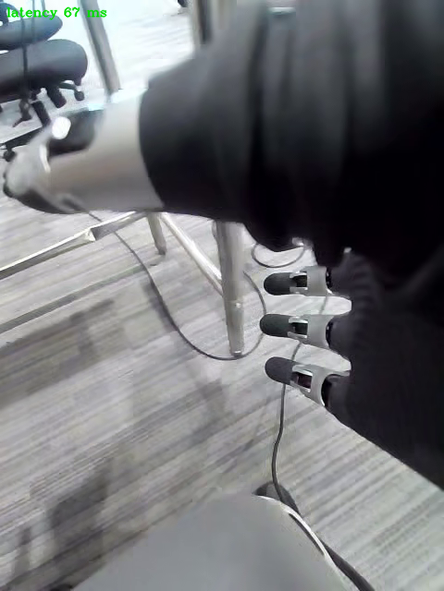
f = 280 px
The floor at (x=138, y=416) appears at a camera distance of 599 millimeters.
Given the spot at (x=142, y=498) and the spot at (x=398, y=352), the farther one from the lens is the spot at (x=142, y=498).
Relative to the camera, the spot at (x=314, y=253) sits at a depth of 63 millimeters.
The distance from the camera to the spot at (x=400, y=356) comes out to 63 millimeters.
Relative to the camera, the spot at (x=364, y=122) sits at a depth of 42 millimeters.
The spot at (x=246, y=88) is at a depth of 53 millimeters.
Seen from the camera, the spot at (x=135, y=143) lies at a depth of 84 millimeters.
